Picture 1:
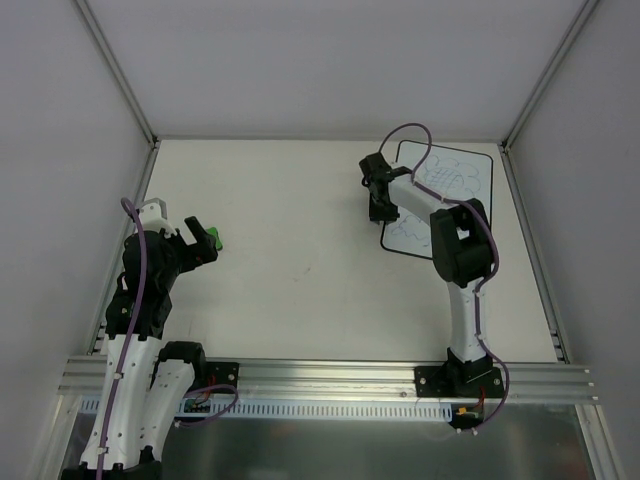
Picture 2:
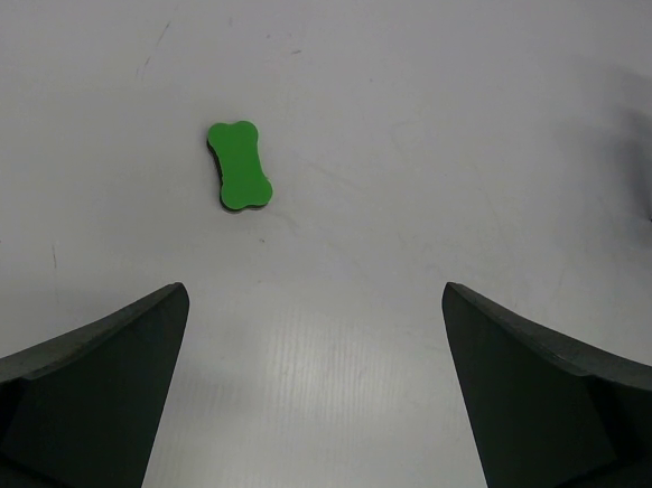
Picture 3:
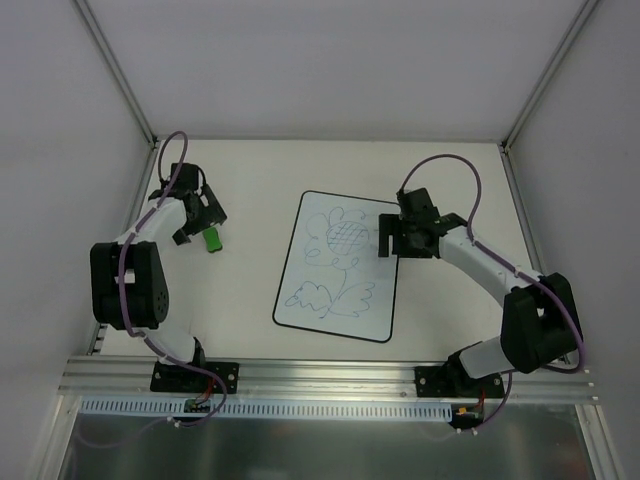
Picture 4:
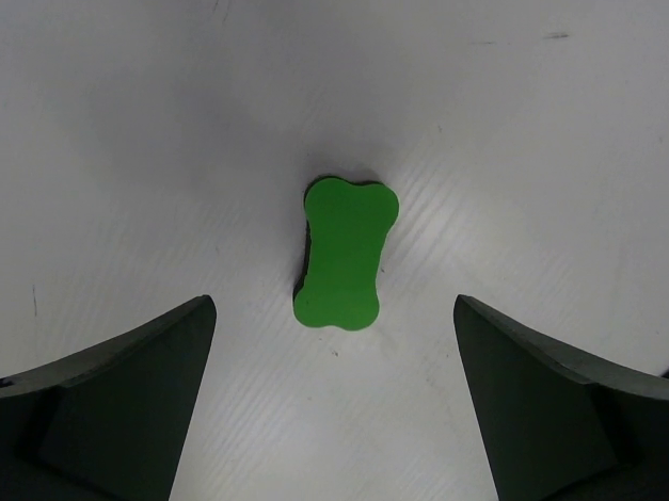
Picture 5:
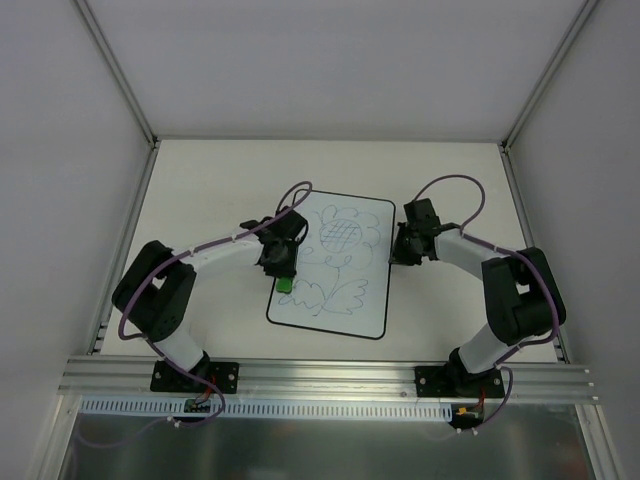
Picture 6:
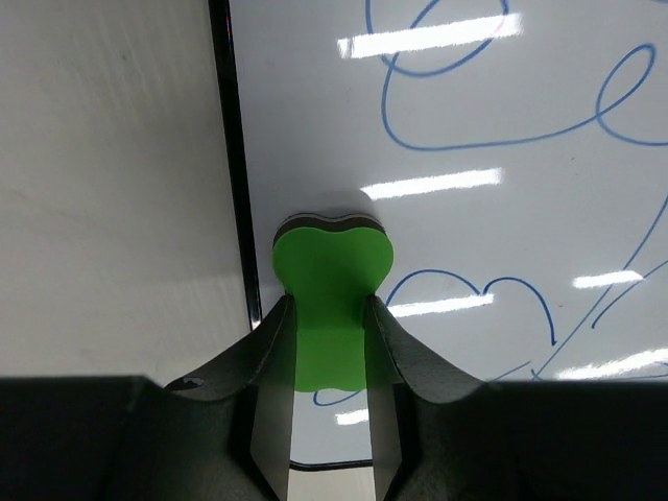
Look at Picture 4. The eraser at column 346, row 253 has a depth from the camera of 0.20 m.
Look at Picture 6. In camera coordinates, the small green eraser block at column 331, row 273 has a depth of 0.14 m.
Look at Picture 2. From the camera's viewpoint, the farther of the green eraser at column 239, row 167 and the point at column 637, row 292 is the point at column 637, row 292.
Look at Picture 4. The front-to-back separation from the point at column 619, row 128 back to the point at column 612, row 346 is 0.04 m.
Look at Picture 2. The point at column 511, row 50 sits 0.49 m from the camera.
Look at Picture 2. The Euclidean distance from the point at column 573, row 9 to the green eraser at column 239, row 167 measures 0.47 m.
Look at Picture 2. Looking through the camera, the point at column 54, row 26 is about 0.35 m away.
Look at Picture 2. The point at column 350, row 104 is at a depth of 0.41 m.
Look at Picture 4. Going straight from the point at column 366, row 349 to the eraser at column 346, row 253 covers 0.06 m.
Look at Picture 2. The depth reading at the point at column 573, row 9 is 0.54 m.
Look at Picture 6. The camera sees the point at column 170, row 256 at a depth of 0.16 m.
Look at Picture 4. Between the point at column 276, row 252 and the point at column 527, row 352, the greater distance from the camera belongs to the point at column 276, row 252.
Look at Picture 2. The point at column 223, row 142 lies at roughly 0.35 m from the camera.
